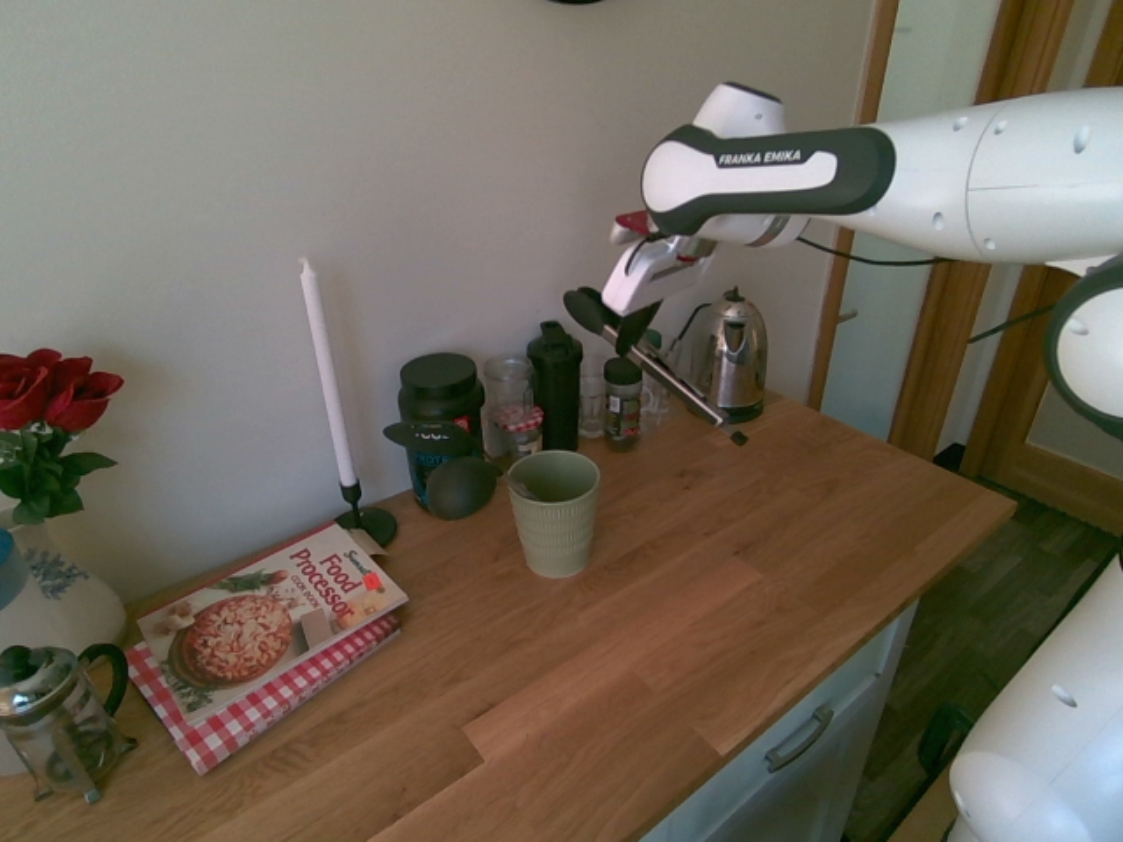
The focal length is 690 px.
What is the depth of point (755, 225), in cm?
66.3
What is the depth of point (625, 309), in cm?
78.7
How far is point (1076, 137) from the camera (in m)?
0.403
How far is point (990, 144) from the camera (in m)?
0.443
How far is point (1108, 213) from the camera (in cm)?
39.9
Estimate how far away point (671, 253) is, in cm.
78.5
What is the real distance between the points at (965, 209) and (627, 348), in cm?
47.5
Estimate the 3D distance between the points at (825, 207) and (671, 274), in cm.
31.1
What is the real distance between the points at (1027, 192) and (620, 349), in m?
0.533
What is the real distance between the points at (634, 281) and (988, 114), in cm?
36.5
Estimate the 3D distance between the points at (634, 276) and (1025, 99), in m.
0.387
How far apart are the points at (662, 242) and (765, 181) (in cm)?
22.9
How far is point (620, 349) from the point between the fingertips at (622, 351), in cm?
1.0
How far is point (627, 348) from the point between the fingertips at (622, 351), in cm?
2.1
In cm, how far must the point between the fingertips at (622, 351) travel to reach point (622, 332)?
3.5
